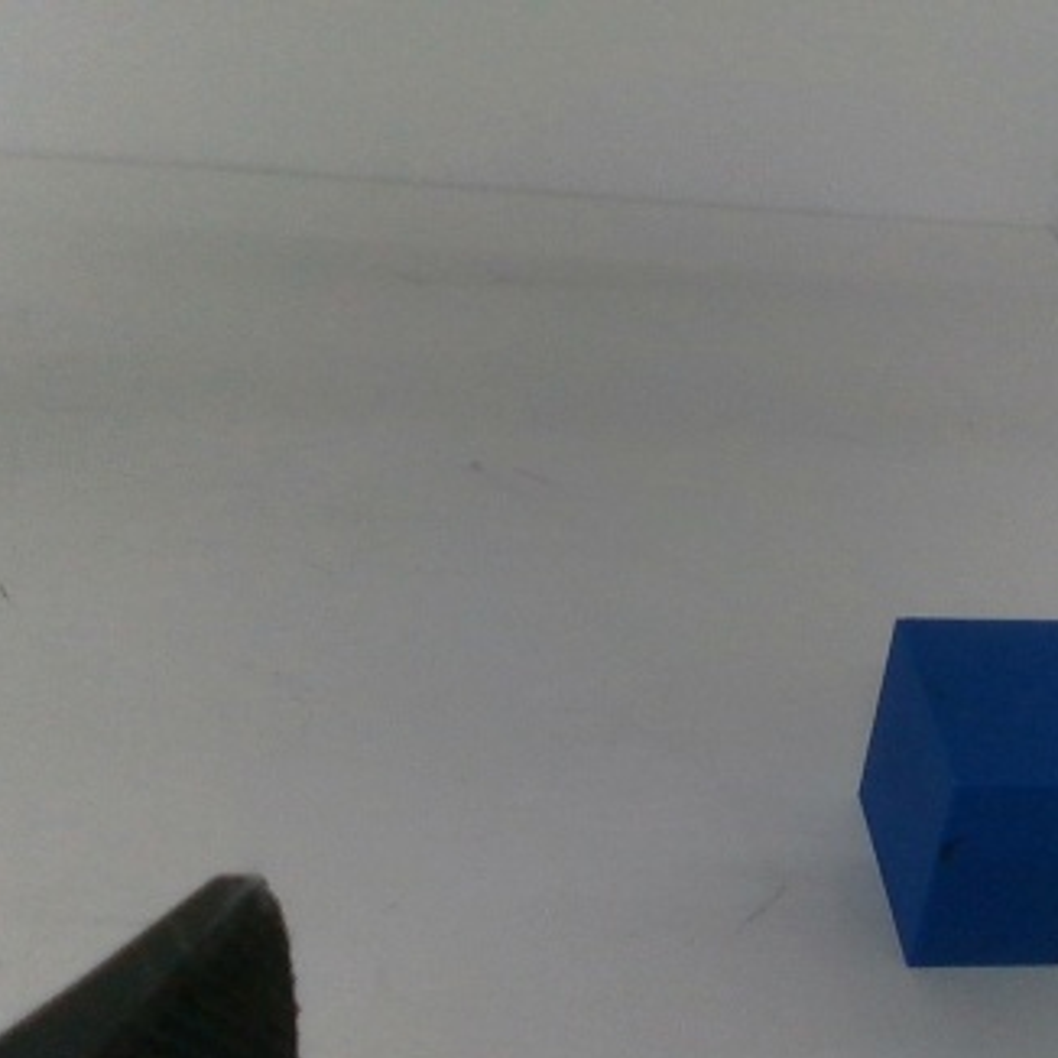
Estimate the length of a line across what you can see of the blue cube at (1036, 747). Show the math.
Physical size: about 7.1 cm
Opposite edges: (1036, 621), (1036, 965)
Size in the image = 965 - 621 = 344 px
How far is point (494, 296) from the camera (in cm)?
53.6
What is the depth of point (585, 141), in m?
0.611
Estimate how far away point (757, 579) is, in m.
0.410
